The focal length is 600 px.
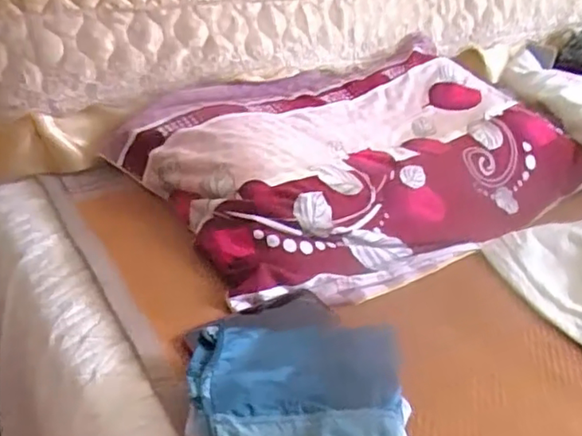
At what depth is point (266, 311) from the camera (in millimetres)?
666

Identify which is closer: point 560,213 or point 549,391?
point 549,391

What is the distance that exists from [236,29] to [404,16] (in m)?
0.390

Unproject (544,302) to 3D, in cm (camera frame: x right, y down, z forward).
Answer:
(28.7, 9.6, 68.2)

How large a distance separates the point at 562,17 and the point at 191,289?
1072 mm

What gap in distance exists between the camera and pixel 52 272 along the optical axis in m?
0.699

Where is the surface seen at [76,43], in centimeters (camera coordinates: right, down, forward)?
(-29.8, -24.3, 82.3)

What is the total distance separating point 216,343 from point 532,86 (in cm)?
75.2

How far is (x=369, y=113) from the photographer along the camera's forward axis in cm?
94.9

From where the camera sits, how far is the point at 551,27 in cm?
130.6

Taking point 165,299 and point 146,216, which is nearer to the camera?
point 165,299

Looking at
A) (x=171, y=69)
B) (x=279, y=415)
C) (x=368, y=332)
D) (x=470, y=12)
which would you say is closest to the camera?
(x=279, y=415)

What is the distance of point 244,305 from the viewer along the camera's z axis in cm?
66.2

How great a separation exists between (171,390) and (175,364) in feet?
0.119

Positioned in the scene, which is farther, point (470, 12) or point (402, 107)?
point (470, 12)

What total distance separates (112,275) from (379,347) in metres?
0.323

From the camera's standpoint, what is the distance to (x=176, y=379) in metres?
0.562

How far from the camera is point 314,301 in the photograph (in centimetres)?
68.0

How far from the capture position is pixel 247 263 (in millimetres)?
686

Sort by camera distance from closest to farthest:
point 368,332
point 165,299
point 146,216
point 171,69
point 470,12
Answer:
1. point 368,332
2. point 165,299
3. point 146,216
4. point 171,69
5. point 470,12

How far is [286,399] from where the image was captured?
0.498 m

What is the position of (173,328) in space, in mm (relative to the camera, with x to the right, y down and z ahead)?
(-134, 125, 676)

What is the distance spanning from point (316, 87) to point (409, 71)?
166mm
